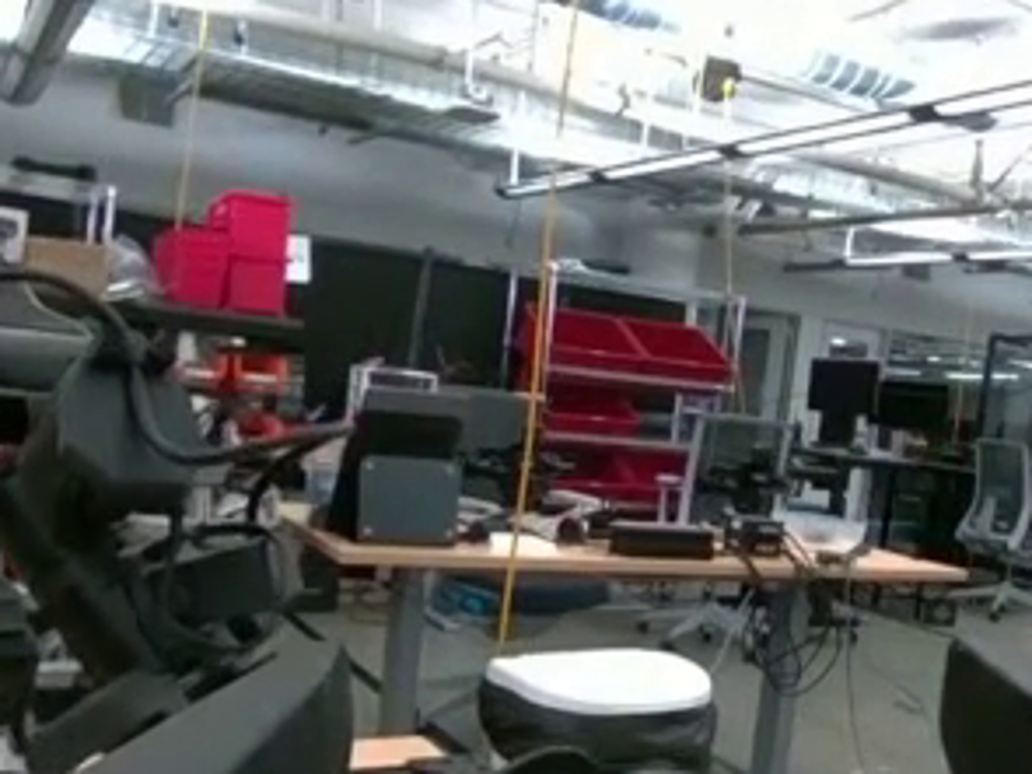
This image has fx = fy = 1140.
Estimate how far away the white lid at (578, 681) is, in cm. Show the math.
Real span ≈ 44.3 cm
Edges: (491, 681), (708, 681)
Span in pixels = 708 − 491 = 217 px
Distance = focal length × real span / span in pixels = 1140 × 44.3 / 217 = 232.7 cm
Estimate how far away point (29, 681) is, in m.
0.663
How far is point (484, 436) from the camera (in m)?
2.707
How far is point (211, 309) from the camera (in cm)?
227.2
